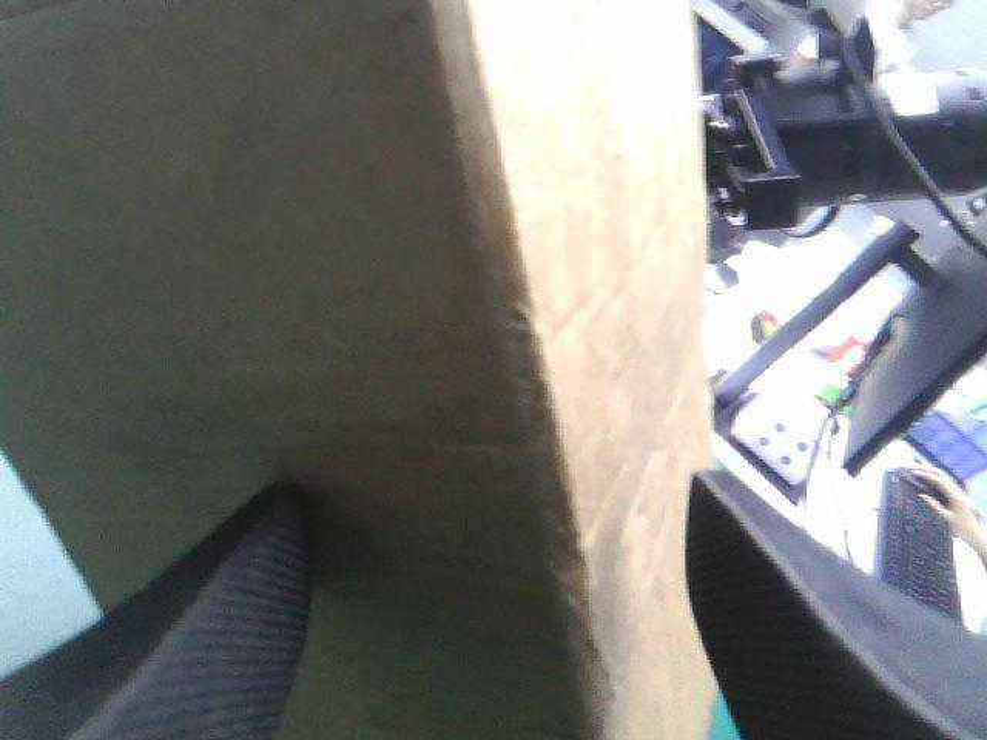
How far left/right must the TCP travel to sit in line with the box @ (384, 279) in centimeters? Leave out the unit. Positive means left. 1.5
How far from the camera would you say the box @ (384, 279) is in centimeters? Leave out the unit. 9.6
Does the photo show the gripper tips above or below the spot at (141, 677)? above
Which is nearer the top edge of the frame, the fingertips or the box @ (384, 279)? the box @ (384, 279)
